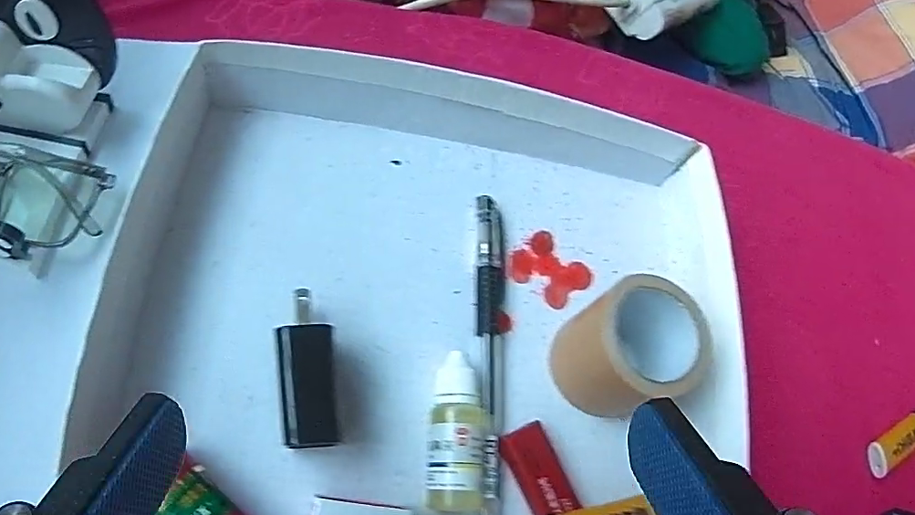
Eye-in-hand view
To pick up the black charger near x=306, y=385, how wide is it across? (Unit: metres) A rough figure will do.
The real-world width of the black charger near x=306, y=385 is close to 0.02 metres.
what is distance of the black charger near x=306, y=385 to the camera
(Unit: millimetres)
From the viewpoint of this photo, the black charger near x=306, y=385 is 187 millimetres away.
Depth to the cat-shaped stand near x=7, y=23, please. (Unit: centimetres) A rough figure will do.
The cat-shaped stand near x=7, y=23 appears at a camera distance of 19 centimetres.
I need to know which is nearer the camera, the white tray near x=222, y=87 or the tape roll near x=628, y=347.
The nearer to the camera, of the white tray near x=222, y=87 and the tape roll near x=628, y=347, is the tape roll.
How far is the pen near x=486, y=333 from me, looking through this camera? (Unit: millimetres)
The depth of the pen near x=486, y=333 is 228 millimetres.
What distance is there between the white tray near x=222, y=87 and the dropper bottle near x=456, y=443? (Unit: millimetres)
The estimated distance from the dropper bottle near x=456, y=443 to the white tray near x=222, y=87 is 186 millimetres.
